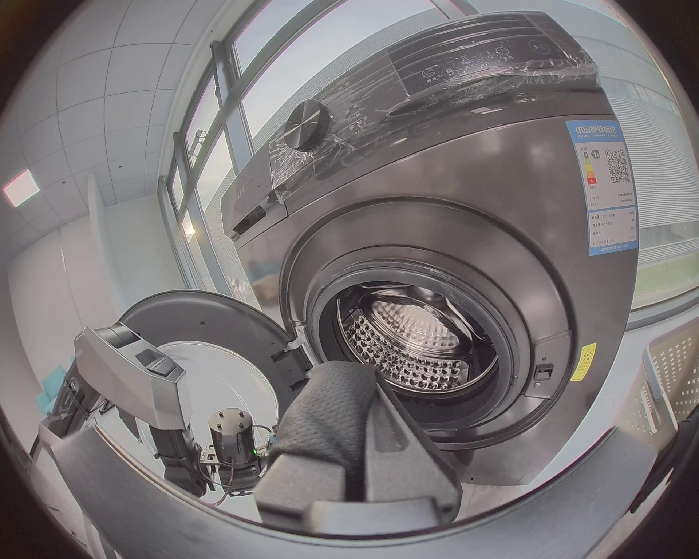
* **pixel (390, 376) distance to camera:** 0.411 m
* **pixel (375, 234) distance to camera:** 0.199 m
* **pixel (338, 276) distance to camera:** 0.244 m
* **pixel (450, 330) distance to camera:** 0.491 m
